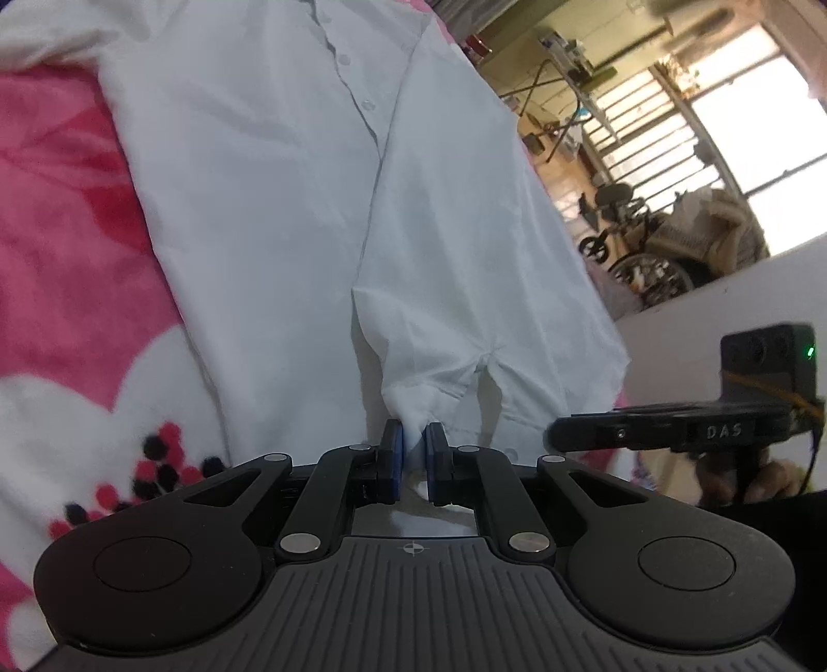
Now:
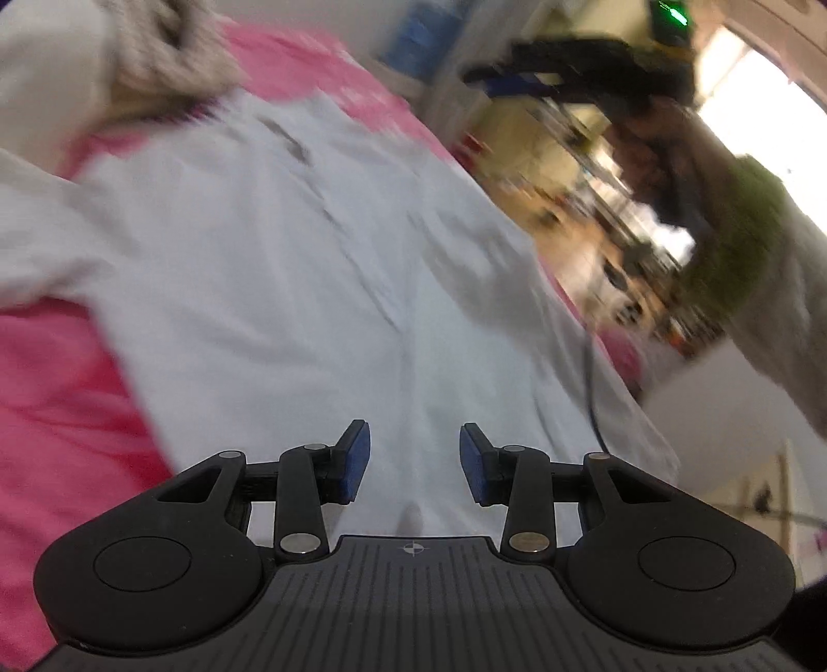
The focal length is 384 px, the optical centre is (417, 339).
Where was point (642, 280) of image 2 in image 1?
[614, 222]
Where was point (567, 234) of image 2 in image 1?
[550, 162]
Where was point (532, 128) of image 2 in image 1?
[539, 58]
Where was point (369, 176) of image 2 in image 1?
[377, 29]
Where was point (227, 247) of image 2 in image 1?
[234, 48]
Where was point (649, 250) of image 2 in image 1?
[626, 195]
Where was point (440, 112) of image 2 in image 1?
[449, 19]
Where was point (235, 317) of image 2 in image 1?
[231, 95]
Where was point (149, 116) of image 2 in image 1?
out of view
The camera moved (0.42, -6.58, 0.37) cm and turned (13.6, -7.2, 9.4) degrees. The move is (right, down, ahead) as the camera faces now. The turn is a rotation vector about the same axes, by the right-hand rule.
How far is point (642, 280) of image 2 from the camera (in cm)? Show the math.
Match in image 1: (614, 222)
Lens distortion: too large to triangulate
Estimated depth ≈ 157.5 cm
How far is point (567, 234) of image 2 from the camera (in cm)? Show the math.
Match in image 1: (550, 162)
Lens distortion: too large to triangulate
Estimated depth ≈ 202.3 cm
